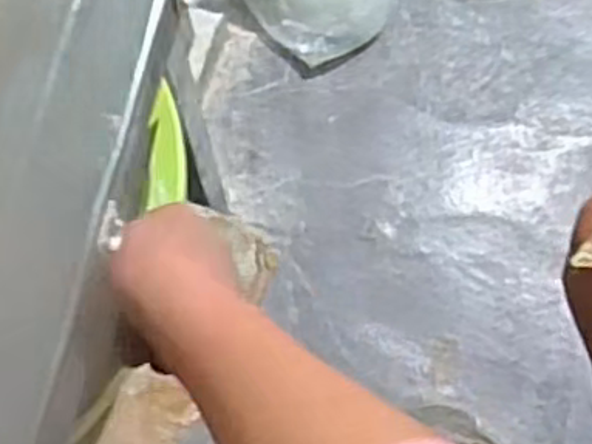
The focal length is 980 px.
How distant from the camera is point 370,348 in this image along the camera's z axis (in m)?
1.233

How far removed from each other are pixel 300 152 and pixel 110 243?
2.985 feet

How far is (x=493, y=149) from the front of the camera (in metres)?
1.343

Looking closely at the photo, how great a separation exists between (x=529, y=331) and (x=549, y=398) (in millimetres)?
87

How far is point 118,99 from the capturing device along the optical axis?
1.470 ft

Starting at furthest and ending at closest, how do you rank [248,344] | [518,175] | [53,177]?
[518,175], [53,177], [248,344]

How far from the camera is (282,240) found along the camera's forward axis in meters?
1.269

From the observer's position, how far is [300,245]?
1278 mm

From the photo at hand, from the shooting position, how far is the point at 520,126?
1.360m

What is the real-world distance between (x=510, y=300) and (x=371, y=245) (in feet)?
0.621

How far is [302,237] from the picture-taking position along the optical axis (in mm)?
1281

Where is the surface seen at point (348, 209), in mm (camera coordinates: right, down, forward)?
(69, -17, 1309)

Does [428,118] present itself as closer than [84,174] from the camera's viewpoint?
No

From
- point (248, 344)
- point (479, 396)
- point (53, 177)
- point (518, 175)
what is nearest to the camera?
point (248, 344)

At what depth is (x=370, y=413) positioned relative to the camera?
338 millimetres

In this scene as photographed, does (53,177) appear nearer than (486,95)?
Yes

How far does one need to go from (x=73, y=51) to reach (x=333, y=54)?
0.945 metres

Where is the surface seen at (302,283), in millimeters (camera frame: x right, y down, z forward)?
(7, 79, 1256)

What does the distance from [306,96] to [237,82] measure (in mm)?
99

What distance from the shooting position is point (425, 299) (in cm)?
126.2

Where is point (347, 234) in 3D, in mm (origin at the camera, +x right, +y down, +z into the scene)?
(66, 16, 1295)

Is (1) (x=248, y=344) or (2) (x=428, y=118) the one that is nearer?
(1) (x=248, y=344)

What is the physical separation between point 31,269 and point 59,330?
0.028 m
